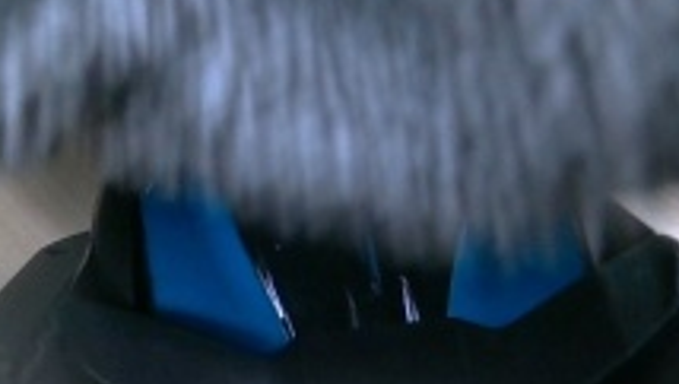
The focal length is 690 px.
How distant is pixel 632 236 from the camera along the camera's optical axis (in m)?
0.073

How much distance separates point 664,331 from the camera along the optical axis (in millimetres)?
73

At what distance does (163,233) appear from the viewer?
0.241ft

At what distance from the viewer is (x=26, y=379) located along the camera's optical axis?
61 millimetres

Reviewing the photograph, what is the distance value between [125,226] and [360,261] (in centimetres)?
2.6

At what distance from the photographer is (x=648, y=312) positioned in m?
0.067

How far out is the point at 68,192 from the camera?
11.9 centimetres

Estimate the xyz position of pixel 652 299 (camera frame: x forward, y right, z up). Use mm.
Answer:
(68, 30, -10)

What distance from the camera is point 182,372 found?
0.063 meters

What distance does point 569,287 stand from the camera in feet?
0.222

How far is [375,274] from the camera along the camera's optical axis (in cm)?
7.3

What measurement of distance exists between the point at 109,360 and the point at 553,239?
5.0 centimetres

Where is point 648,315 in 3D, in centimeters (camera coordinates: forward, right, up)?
(6.7, 2.9, -1.2)

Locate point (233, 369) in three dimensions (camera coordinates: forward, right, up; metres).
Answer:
(0.063, -0.010, -0.016)

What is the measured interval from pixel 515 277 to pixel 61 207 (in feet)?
0.259
